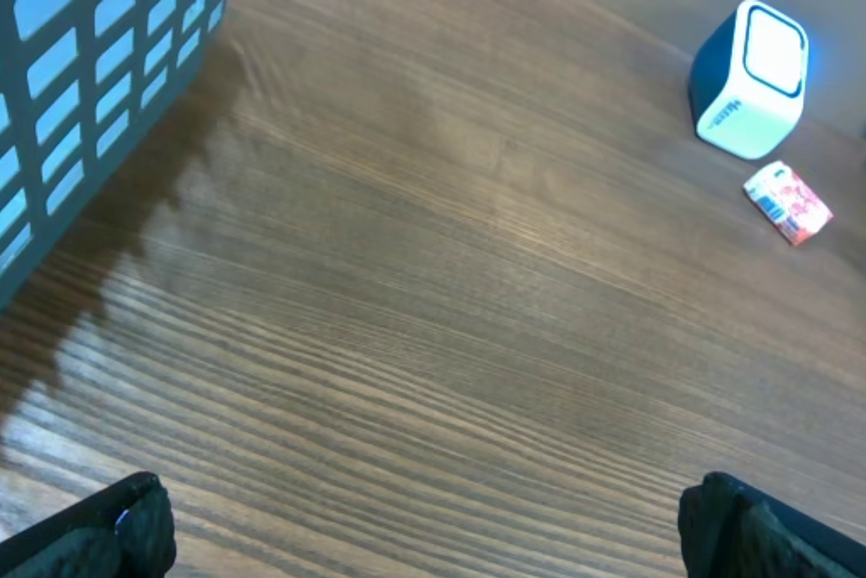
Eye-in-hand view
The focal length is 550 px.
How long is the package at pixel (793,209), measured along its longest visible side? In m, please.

Around 0.076 m long.

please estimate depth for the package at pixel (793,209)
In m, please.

It's roughly 0.508 m from the lens.

